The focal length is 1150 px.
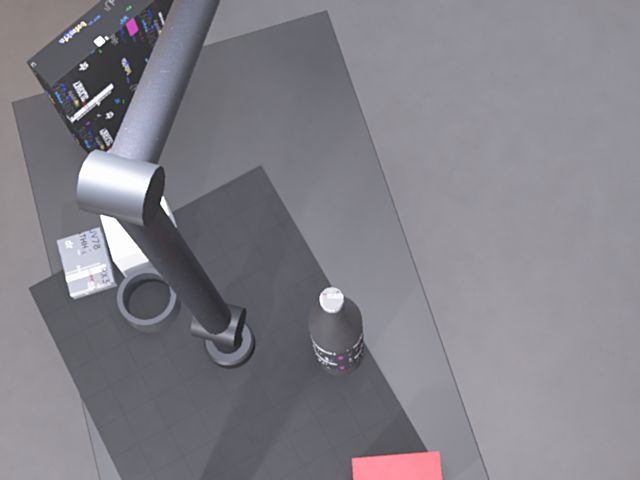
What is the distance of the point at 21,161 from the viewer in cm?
283.5

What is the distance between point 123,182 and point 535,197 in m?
1.823

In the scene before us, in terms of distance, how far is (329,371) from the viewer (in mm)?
1760

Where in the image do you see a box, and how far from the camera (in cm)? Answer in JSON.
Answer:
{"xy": [86, 263], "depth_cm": 182.6}

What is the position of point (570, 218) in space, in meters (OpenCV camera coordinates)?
(0.592, -0.051, 2.714)

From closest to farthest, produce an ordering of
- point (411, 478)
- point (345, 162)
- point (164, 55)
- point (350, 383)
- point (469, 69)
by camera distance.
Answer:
1. point (164, 55)
2. point (411, 478)
3. point (350, 383)
4. point (345, 162)
5. point (469, 69)

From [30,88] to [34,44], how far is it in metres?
0.125

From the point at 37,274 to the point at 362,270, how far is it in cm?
117.4

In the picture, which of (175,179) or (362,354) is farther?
(175,179)

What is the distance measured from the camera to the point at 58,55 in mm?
1656

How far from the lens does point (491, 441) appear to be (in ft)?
8.382

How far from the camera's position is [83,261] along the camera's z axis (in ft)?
5.994

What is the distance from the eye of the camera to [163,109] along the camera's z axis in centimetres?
111.9

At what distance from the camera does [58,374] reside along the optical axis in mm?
2655

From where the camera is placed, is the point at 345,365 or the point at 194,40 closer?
the point at 194,40

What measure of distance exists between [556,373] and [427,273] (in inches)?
14.65

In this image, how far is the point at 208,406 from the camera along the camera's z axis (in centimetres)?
176.7

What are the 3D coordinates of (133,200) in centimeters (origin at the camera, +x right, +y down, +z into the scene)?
(-17.0, -3.6, 104.8)
